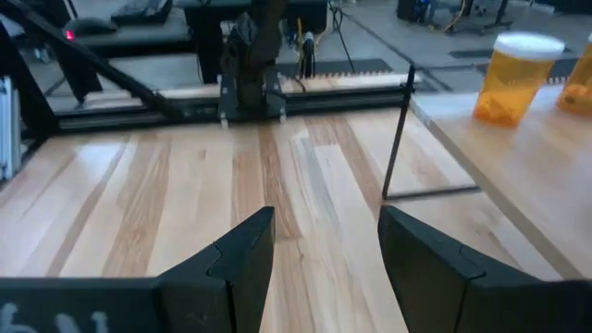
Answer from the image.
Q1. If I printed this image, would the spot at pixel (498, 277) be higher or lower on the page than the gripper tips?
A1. In the image, the spot at pixel (498, 277) appears lower than the gripper tips.

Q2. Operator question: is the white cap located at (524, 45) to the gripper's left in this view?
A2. nope

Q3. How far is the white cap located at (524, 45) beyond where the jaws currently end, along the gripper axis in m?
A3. 0.15 m forward.

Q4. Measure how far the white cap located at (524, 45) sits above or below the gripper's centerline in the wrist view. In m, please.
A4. Offset is 0.06 m up.

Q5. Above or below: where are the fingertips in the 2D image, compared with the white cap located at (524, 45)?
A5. The fingertips appear below the white cap located at (524, 45) in the 2D image.

